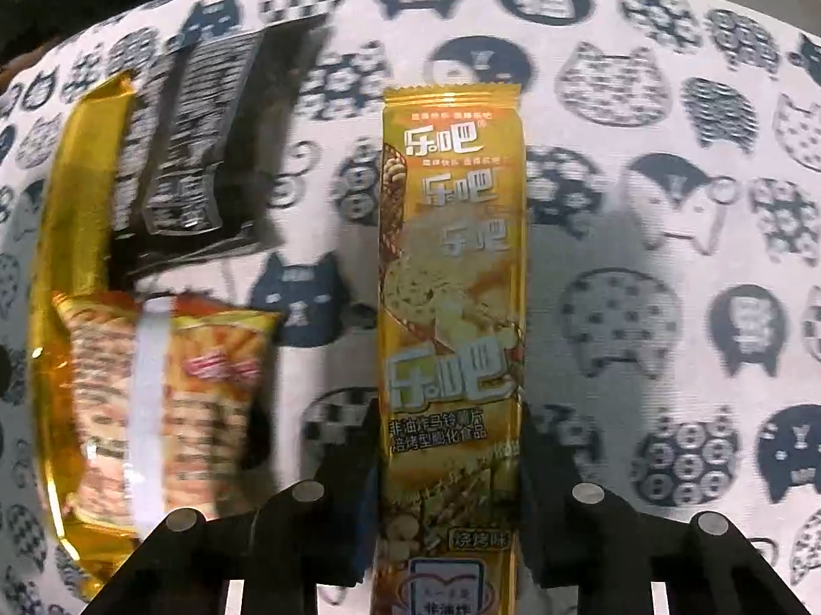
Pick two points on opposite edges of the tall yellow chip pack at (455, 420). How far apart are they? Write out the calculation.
True size ≈ 3.2 cm
Edge pixels: (380, 419), (521, 422)
Size in the image = √((521 - 380)² + (422 - 419)²) = 141 px
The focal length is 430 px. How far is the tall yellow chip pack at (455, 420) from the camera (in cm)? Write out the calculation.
Depth = focal length · true size / size in the image = 430 · 3.2 / 141 = 9.8 cm
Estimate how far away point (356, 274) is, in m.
0.14
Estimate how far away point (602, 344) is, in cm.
12.9
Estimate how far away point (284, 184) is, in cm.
14.3
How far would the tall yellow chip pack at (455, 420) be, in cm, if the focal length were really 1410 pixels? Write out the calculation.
Depth = focal length · true size / size in the image = 1410 · 3.2 / 141 = 32.0 cm
